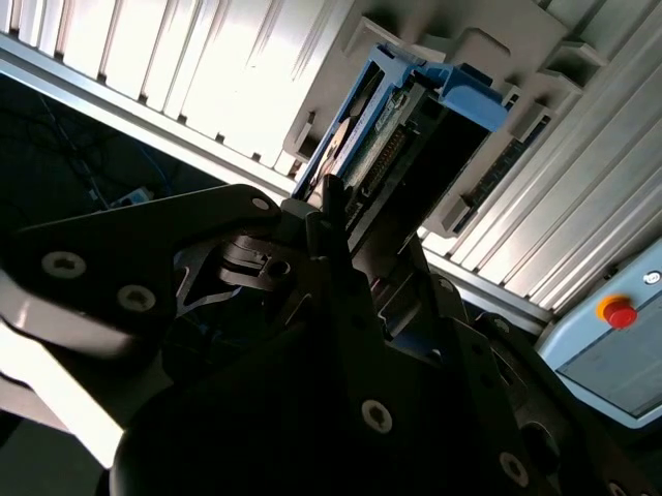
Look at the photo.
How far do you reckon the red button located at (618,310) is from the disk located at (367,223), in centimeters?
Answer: 43.5 centimetres
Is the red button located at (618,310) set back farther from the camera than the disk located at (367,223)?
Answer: yes
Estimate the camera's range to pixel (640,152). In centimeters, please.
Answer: 40.4 centimetres
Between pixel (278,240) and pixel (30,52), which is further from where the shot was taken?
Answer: pixel (30,52)
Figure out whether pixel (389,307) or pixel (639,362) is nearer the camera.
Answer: pixel (389,307)
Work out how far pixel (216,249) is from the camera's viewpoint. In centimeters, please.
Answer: 10.4 centimetres
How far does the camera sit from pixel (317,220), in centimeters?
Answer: 11.6 centimetres
